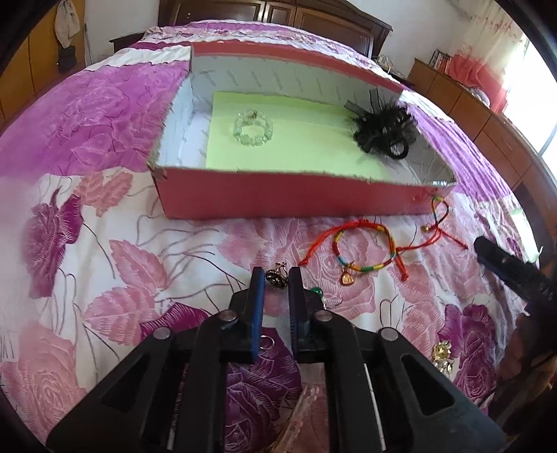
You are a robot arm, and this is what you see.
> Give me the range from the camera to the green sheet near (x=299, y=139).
8.4 inches.
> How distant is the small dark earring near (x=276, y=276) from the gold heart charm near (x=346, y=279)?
1.9 inches.
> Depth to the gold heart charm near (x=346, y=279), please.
5.4 inches.
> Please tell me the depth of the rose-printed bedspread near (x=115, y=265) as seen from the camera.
4.0 inches.
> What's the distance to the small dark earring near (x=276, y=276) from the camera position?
5.0 inches.
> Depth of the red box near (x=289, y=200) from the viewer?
5.3 inches.
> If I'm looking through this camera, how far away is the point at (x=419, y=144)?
8.7 inches.
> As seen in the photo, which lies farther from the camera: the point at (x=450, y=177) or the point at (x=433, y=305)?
The point at (x=450, y=177).
